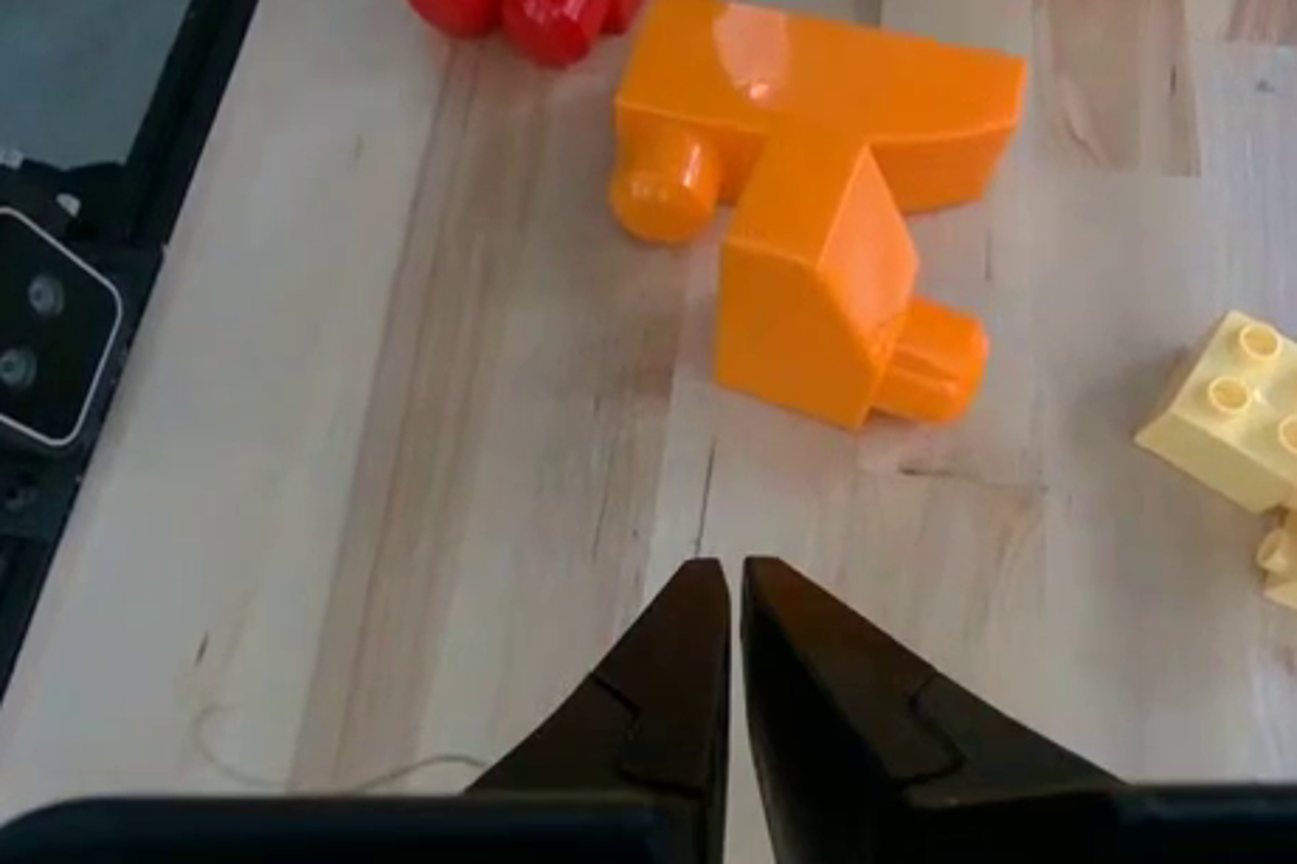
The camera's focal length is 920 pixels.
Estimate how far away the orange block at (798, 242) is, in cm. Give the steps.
Actual span ≈ 9.4 cm
Edges: (767, 399), (842, 23)
Span in the image = √((842 - 767)² + (399 - 23)²) = 383 px
Distance from the camera = focal length · actual span / span in the image = 920 · 9.4 / 383 = 22.6 cm
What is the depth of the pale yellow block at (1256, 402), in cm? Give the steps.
Actual span ≈ 3.6 cm
Edges: (1207, 485), (1293, 343)
Span in the image = √((1293 - 1207)² + (485 - 343)²) = 166 px
Distance from the camera = focal length · actual span / span in the image = 920 · 3.6 / 166 = 20.0 cm
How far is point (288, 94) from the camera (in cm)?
26.2
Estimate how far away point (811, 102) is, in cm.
21.5
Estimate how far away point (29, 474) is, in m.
0.22
